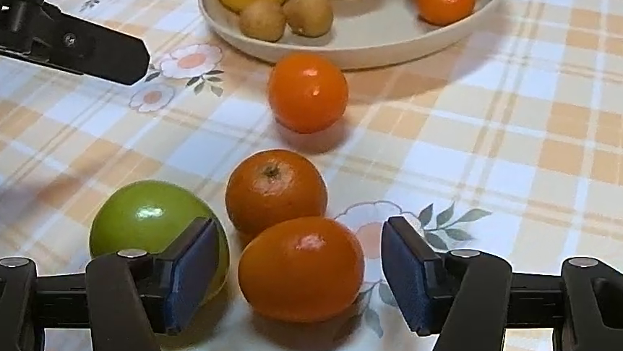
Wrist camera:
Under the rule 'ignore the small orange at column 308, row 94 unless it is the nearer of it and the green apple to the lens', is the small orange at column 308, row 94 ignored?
yes
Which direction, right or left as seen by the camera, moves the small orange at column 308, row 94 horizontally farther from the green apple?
right
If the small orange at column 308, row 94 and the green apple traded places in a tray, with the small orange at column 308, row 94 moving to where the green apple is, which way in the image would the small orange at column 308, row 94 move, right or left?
left
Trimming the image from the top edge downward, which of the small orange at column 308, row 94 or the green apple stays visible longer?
the green apple
